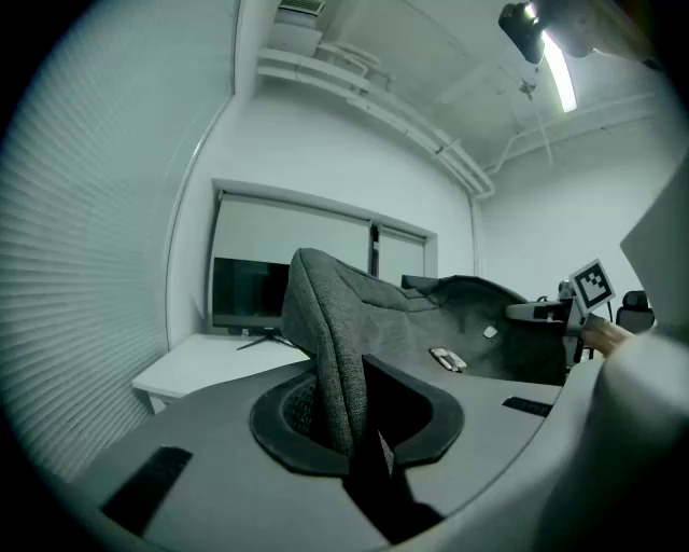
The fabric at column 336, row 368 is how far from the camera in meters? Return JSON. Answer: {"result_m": 0.09}
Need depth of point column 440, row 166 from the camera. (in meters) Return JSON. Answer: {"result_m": 1.83}
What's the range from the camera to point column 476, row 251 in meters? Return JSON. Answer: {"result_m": 2.17}
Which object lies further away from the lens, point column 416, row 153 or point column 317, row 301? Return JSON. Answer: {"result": "point column 416, row 153"}
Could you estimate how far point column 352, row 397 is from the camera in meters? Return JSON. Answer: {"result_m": 0.08}
